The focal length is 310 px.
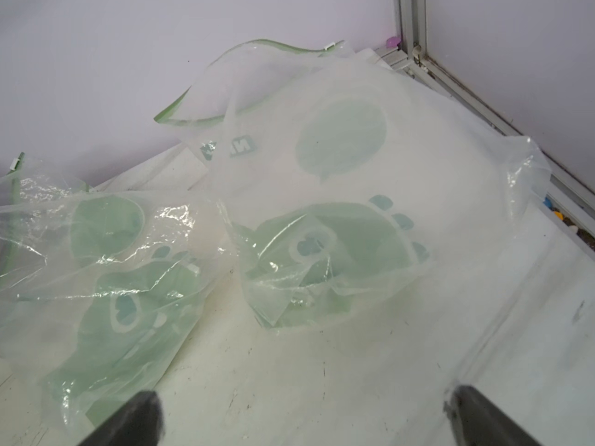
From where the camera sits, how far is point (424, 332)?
8.53 inches

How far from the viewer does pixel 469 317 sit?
21.3cm

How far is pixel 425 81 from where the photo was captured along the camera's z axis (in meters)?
0.400

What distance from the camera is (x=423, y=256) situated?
248mm

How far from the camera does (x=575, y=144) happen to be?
26.7cm

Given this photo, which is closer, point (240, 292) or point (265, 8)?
point (240, 292)

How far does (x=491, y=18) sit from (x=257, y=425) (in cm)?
40.0

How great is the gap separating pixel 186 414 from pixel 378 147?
29.2cm

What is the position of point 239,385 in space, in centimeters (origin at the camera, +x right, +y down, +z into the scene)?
(-4.5, 11.8, 23.8)

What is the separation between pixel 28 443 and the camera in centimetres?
27.0

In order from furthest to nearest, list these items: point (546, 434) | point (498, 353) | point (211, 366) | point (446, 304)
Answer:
point (211, 366) > point (446, 304) > point (498, 353) > point (546, 434)

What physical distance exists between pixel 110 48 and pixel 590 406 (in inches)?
21.41

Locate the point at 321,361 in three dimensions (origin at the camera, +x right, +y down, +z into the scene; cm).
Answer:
(1.8, 9.7, 22.8)

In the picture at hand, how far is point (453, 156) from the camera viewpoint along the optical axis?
0.293m

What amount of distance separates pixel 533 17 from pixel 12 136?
616 mm

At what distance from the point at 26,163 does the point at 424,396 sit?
0.462 metres

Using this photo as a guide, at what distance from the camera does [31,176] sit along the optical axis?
371 mm

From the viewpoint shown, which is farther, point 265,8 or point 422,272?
point 265,8

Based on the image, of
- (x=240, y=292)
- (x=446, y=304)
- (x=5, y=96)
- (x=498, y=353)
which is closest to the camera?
(x=498, y=353)

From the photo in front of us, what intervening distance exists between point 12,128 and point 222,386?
0.445 m

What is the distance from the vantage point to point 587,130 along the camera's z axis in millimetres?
251

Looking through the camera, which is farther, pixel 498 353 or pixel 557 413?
pixel 498 353

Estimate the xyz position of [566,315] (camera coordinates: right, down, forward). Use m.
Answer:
(0.173, 0.055, 0.195)
